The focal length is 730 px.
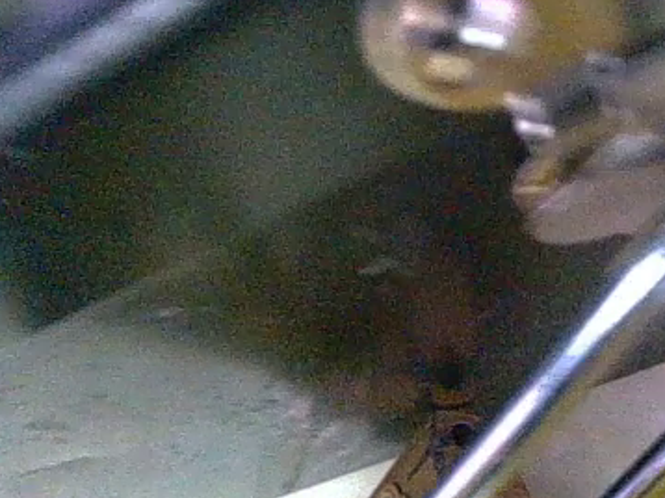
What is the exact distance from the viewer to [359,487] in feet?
0.37

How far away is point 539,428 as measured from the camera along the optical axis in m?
0.06

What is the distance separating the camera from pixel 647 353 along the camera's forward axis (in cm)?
9.0

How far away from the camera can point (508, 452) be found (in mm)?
57

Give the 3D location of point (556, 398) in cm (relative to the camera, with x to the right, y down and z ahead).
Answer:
(1.7, 1.1, 5.3)

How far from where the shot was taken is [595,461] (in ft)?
0.31

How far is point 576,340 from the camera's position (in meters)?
0.05

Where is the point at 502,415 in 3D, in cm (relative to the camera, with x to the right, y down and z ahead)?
(1.4, 1.4, 5.7)

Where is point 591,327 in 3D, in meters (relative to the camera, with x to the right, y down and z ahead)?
(0.019, 0.006, 0.050)

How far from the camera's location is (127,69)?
44 millimetres

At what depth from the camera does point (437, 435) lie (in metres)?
0.09

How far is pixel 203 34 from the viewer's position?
0.04 meters
